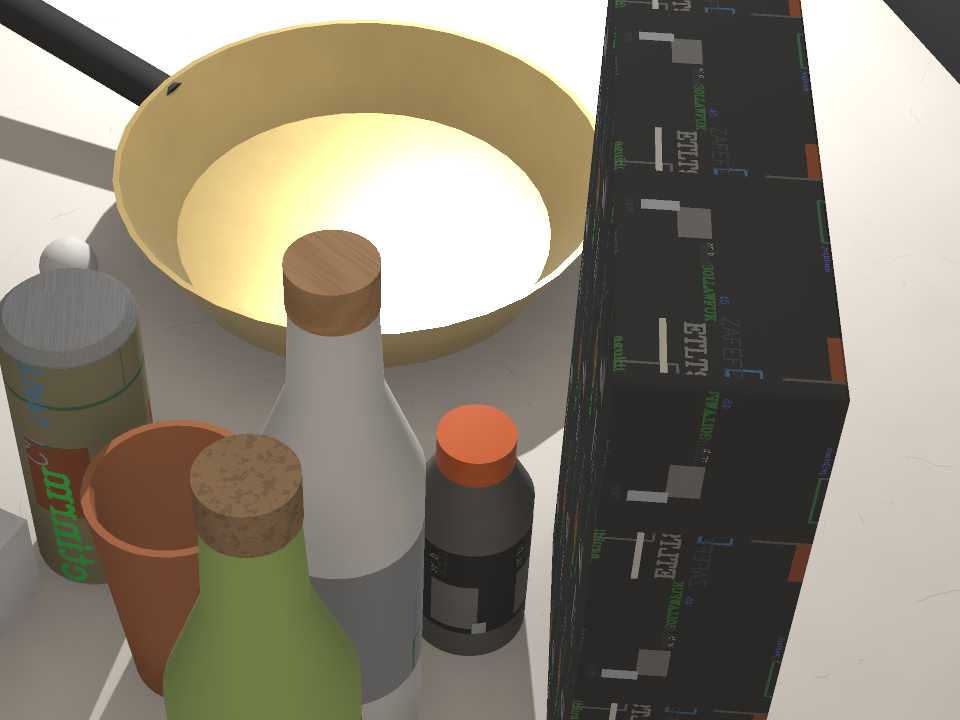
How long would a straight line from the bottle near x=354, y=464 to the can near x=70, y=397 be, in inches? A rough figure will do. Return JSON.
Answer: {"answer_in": 5}
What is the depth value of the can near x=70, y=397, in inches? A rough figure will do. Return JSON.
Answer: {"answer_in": 26}
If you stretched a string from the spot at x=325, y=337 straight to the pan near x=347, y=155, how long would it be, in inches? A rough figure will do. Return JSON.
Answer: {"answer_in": 16}
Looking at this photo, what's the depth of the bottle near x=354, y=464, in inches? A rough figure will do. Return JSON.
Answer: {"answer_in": 23}
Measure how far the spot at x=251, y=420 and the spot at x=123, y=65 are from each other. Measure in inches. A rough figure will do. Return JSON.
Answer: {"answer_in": 9}
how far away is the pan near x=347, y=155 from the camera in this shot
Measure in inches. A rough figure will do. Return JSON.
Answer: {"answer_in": 37}
